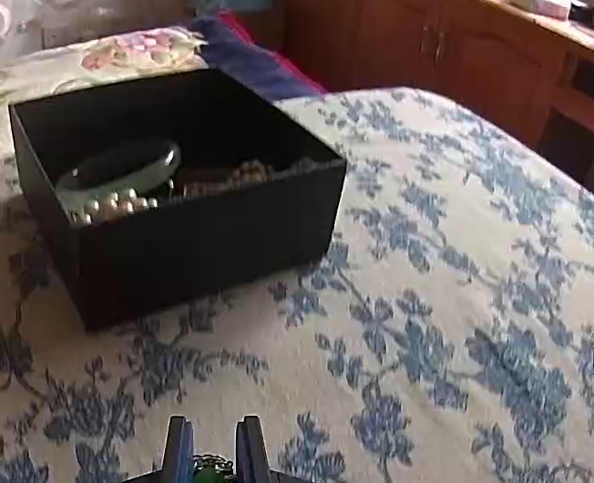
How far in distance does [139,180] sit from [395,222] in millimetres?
146

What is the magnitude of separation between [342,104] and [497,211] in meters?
0.159

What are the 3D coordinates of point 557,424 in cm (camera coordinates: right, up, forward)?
(11.8, -7.7, 22.0)

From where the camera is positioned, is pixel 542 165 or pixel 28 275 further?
pixel 542 165

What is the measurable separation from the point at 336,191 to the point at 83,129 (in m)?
0.145

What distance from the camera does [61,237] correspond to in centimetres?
21.5

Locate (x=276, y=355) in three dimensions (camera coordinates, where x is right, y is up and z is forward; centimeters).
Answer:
(-0.8, -4.7, 22.9)

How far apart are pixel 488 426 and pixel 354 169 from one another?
19.6 centimetres

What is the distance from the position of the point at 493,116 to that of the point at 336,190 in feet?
4.207

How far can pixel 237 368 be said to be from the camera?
220mm

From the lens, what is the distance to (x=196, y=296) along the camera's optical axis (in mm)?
245

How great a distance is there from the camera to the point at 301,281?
26.8 cm

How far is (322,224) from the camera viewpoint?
0.877 ft

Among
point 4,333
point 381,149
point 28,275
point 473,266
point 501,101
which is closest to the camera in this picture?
point 4,333

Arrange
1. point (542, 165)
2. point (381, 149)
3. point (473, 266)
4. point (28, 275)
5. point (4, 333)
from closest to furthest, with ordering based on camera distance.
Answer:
1. point (4, 333)
2. point (28, 275)
3. point (473, 266)
4. point (381, 149)
5. point (542, 165)

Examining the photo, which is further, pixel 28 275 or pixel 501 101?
pixel 501 101

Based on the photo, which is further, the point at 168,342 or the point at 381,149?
the point at 381,149

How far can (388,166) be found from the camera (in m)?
0.374

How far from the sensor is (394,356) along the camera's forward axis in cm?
23.9

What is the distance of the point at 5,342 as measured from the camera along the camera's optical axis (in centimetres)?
20.9

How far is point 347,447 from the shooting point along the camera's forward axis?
0.651 feet

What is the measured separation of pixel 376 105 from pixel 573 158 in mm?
1257

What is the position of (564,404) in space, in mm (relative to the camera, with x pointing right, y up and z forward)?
(126, -71, 230)
